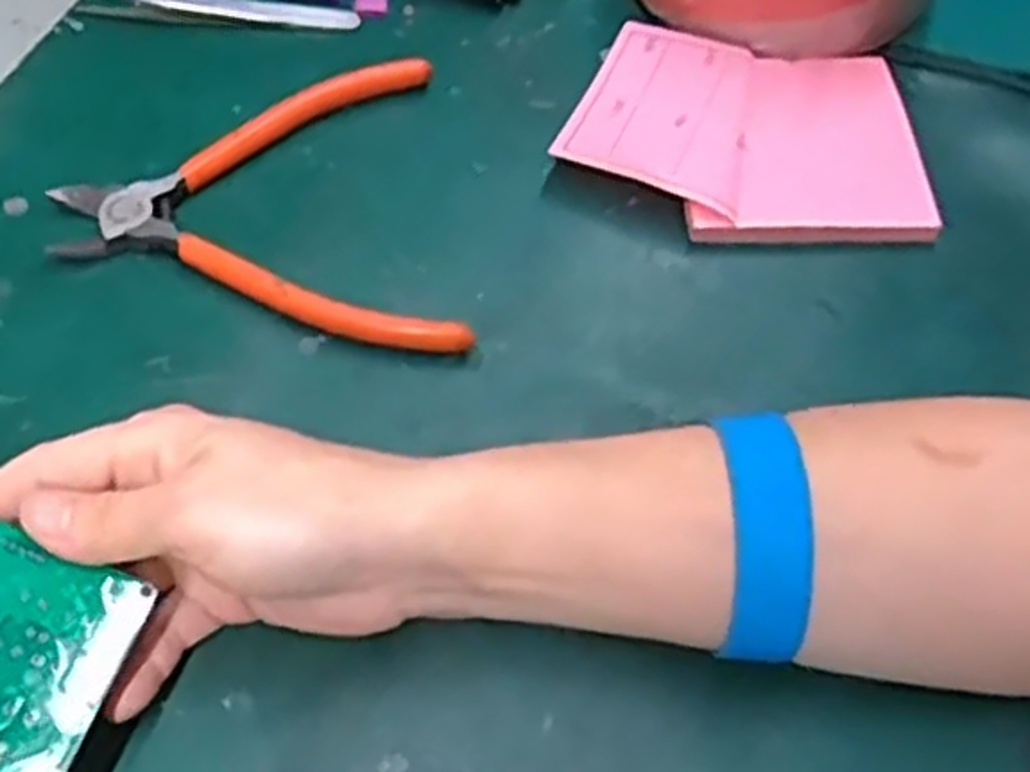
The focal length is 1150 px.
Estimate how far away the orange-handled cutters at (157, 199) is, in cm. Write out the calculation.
Opposite edges: (49, 191), (475, 342)
Physical size ≈ 15.8 cm
Apparent size = √((475 − 49)² + (342 − 191)²) = 452 px
Distance from the camera = focal length × physical size / apparent size = 1150 × 15.8 / 452 = 40.2 cm
